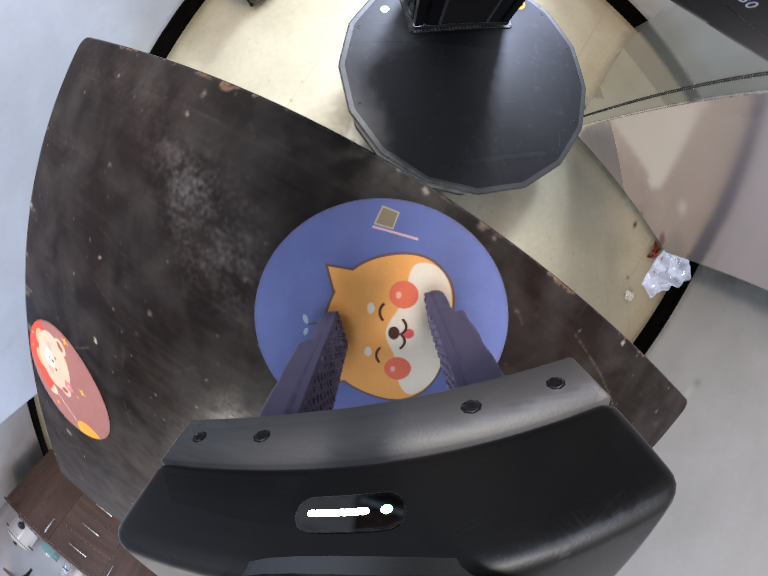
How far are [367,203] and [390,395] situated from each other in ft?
0.403

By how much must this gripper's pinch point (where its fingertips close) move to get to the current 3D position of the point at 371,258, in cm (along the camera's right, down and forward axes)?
(-0.7, -3.5, -1.1)

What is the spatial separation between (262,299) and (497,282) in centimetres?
14.1

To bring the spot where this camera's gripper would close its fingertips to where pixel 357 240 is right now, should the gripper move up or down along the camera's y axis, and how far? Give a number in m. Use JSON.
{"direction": "up", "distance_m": 0.045}

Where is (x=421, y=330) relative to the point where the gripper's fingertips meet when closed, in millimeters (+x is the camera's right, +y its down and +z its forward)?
(22, 6, 2)

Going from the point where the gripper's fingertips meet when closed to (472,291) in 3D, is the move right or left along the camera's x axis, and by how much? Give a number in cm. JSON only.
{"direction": "right", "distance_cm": 5.1}

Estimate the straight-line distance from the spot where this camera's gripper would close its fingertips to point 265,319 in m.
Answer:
0.074

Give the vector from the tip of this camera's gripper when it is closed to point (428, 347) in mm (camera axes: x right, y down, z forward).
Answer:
(27, 18, 5)

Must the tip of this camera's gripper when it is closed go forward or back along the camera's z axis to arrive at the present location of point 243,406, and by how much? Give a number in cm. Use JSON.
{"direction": "forward", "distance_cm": 2.4}

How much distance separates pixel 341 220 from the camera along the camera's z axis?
0.168 m

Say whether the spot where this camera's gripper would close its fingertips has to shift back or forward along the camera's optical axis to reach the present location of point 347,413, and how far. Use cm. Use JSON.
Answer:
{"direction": "back", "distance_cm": 11.3}

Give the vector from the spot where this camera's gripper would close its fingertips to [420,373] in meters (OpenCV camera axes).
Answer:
(0.023, 0.036, 0.011)

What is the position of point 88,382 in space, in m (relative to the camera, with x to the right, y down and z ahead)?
(-0.303, 0.097, 0.211)

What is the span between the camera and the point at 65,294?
185 mm

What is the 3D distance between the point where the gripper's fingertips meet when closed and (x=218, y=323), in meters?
0.111

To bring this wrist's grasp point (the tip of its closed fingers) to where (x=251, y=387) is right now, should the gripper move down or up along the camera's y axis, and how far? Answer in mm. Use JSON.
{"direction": "down", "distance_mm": 52}

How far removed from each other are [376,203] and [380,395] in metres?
0.122

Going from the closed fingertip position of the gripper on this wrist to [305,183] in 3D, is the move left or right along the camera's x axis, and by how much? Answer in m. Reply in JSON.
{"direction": "left", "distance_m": 0.044}

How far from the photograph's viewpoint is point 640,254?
0.915 meters

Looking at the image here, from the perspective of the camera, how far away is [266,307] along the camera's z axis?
0.600 feet
